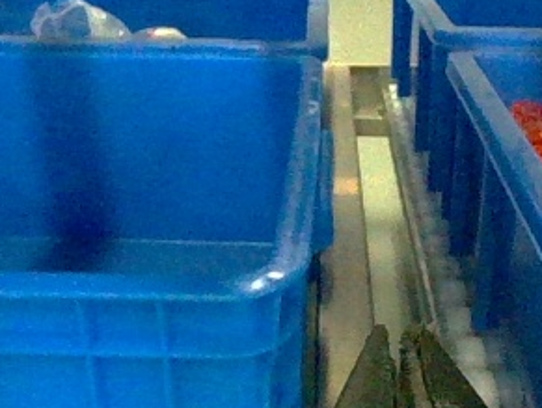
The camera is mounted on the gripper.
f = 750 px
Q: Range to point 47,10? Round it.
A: 81 centimeters
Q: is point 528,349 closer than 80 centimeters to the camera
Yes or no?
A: yes
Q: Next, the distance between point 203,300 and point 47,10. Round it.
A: 63 centimeters
